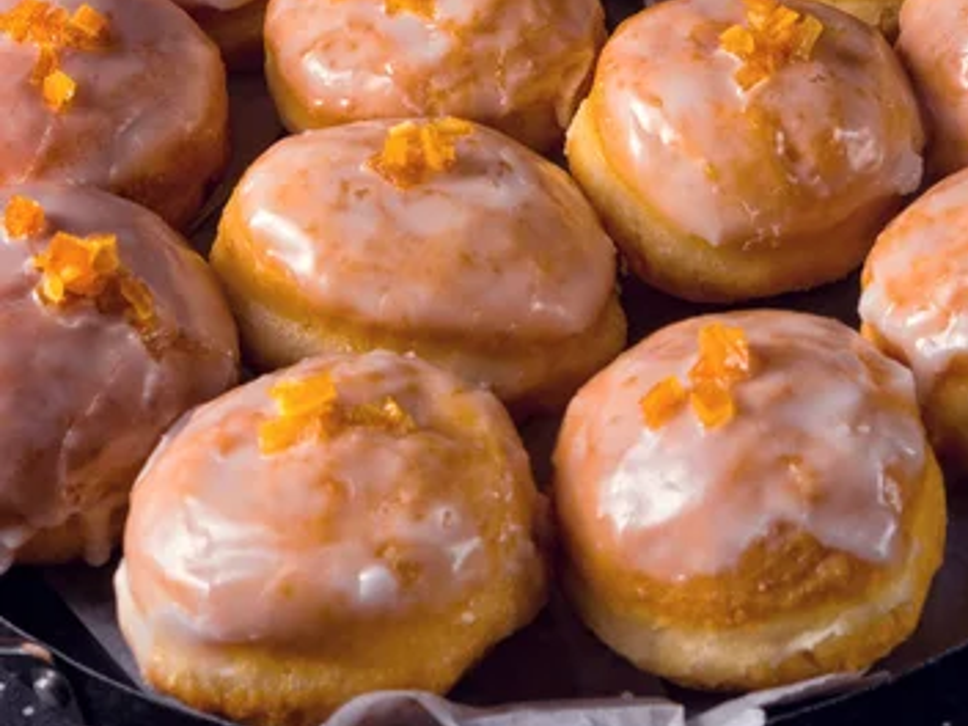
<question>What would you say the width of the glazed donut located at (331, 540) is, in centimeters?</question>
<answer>About 7.8 cm across.</answer>
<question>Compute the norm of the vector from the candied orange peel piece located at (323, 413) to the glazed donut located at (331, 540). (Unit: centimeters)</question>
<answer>approx 2.4 cm</answer>
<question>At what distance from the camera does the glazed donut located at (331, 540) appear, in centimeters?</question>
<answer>Close to 62.5 cm.</answer>
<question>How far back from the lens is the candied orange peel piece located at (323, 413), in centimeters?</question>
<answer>Around 63.6 cm.</answer>
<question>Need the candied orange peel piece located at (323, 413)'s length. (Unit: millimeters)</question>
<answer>About 27 mm.</answer>
